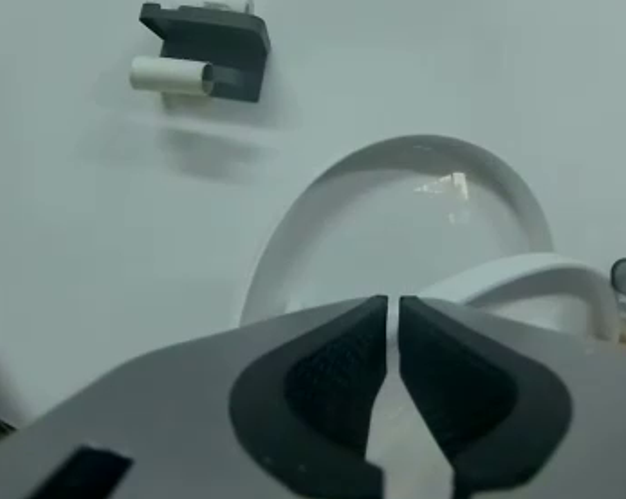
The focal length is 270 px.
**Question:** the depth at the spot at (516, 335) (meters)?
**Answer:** 0.067 m

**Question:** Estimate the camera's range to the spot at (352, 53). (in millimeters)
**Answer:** 349 mm

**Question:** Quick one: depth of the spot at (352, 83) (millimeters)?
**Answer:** 367 mm

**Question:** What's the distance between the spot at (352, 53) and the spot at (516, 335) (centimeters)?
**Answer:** 43.6 cm

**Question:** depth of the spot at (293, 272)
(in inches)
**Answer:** 9.4 in

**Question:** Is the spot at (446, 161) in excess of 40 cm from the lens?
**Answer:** no

